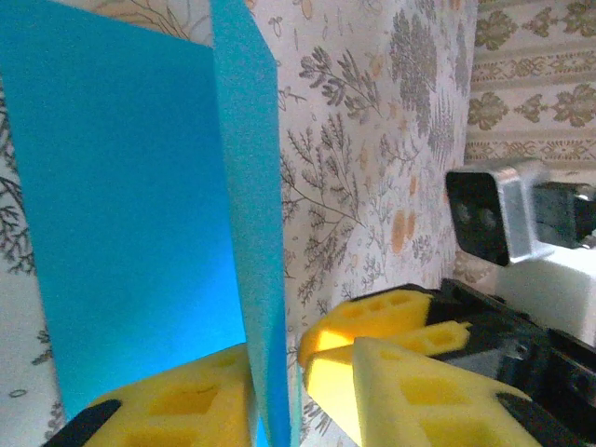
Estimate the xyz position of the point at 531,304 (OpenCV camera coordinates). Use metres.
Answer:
(0.101, 0.036, 0.158)

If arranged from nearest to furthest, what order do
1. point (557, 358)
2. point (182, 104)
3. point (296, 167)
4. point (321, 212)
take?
1. point (182, 104)
2. point (557, 358)
3. point (296, 167)
4. point (321, 212)

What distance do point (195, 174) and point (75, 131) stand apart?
1.43 inches

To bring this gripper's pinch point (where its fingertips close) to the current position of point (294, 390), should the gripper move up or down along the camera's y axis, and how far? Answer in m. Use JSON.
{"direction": "down", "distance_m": 0.052}

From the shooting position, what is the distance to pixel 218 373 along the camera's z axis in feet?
0.242

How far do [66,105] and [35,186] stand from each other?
0.020m

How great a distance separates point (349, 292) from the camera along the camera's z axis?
0.240 meters

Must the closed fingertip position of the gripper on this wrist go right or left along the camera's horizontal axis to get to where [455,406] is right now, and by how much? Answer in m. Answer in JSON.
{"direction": "right", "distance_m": 0.024}

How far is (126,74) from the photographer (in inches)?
3.66

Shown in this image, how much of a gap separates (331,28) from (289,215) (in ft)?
0.331

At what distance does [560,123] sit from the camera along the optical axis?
0.593 m

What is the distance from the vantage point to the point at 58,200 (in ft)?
0.273

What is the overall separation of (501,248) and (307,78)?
0.115 metres

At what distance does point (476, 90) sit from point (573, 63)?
14.4 centimetres

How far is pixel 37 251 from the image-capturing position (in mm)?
81

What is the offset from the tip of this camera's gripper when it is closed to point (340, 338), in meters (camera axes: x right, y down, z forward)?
(0.016, 0.016, 0.067)

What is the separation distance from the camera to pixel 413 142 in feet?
1.107

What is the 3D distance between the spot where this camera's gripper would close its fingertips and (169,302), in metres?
0.047

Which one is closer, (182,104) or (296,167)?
(182,104)

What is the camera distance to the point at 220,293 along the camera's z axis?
130 mm

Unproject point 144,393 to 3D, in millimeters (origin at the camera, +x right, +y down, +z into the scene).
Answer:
(-29, 32, 67)

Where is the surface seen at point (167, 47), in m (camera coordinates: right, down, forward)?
(-0.038, -0.050, 0.101)

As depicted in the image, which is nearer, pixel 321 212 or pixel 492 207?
pixel 492 207

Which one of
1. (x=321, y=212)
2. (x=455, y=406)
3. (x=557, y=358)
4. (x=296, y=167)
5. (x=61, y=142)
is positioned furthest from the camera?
(x=321, y=212)

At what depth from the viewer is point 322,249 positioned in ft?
0.660

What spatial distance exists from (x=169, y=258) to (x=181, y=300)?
0.015m

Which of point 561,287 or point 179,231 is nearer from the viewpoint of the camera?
point 179,231
